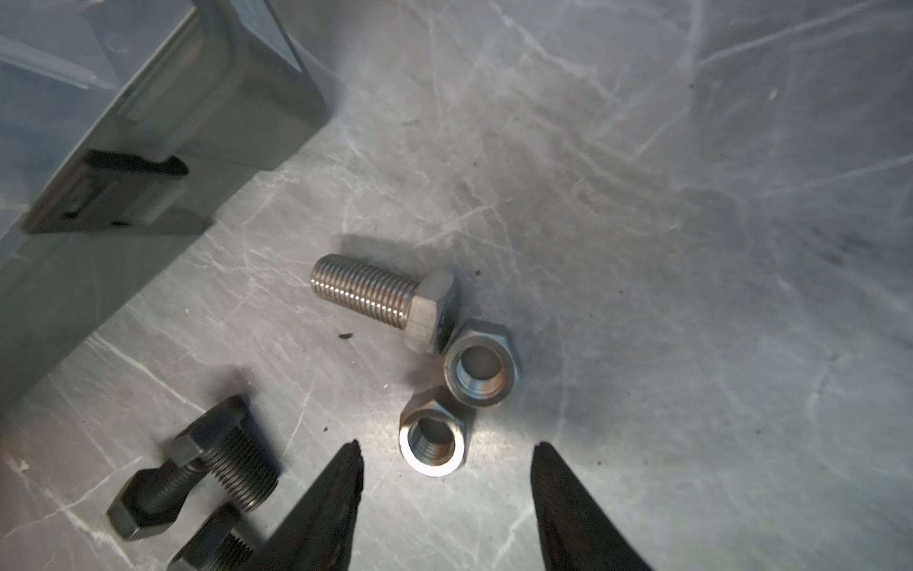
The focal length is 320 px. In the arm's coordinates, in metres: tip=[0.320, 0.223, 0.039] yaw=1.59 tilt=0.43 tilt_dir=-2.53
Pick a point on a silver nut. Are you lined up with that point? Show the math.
Silver nut: at (480, 385)
Going straight down, the gripper lands at: (452, 432)
Offset right in the picture ≈ 0.008 m
Offset up in the picture ≈ 0.015 m
Picture right, in the arm's axes = (cos(yaw), sin(yaw)) = (cos(1.59), sin(1.59)) = (-0.019, 1.000)
Picture up, in the arm's axes = (-sin(yaw), cos(yaw)) = (-1.000, -0.019)
Move = offset right · picture right + offset up · picture up = 0.008 · (-0.019, 1.000) + 0.015 · (-1.000, -0.019) = (-0.015, 0.008) m
New position = tip + move = (0.320, 0.223) + (-0.015, 0.008) = (0.305, 0.231) m
Length of the move = √((-0.015)² + 0.008²) = 0.017 m
Lined up (within 0.02 m)? 0.017 < 0.02, so yes
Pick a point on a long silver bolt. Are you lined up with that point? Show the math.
Long silver bolt: at (416, 306)
Going straight down, the gripper lands at: (452, 432)
Offset right in the picture ≈ -0.008 m
Offset up in the picture ≈ 0.043 m
Picture right, in the arm's axes = (cos(yaw), sin(yaw)) = (cos(1.59), sin(1.59)) = (-0.019, 1.000)
Picture up, in the arm's axes = (-sin(yaw), cos(yaw)) = (-1.000, -0.019)
Move = offset right · picture right + offset up · picture up = -0.008 · (-0.019, 1.000) + 0.043 · (-1.000, -0.019) = (-0.043, -0.009) m
New position = tip + move = (0.320, 0.223) + (-0.043, -0.009) = (0.277, 0.214) m
Length of the move = √((-0.043)² + (-0.009)²) = 0.044 m
Lined up (within 0.02 m)? 0.044 ≥ 0.02, so no
